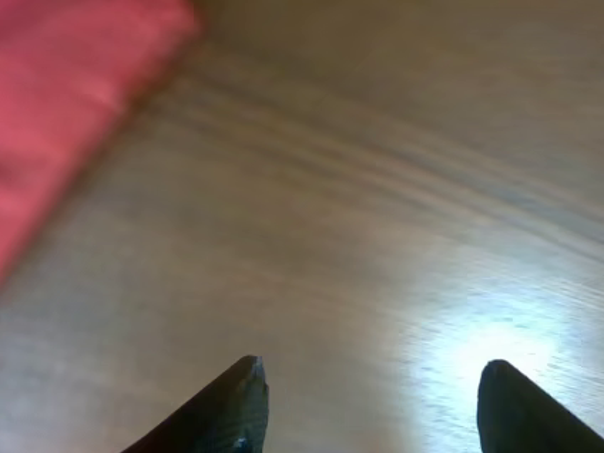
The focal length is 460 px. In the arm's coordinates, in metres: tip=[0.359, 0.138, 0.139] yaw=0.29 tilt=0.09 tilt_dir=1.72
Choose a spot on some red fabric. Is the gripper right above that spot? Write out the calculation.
Red fabric: pixel (51, 30)
Going straight down, the gripper lands at: (369, 184)
Offset right in the image ~ -0.145 m
Offset up in the image ~ 0.074 m
Image right, in the arm's axes = (cos(yaw), sin(yaw)) = (cos(0.29), sin(0.29)) = (0.958, 0.286)
Image up, in the arm's axes = (-sin(yaw), cos(yaw)) = (-0.286, 0.958)
Move = offset right * image right + offset up * image up = -0.145 * (0.958, 0.286) + 0.074 * (-0.286, 0.958) = (-0.160, 0.029) m
Goal = tip + move = (0.359, 0.138) + (-0.160, 0.029) = (0.199, 0.167) m
Distance to move = sqrt((-0.160)**2 + 0.029**2) = 0.163 m
Lined up (within 0.02 m)? 0.163 >= 0.02, so no
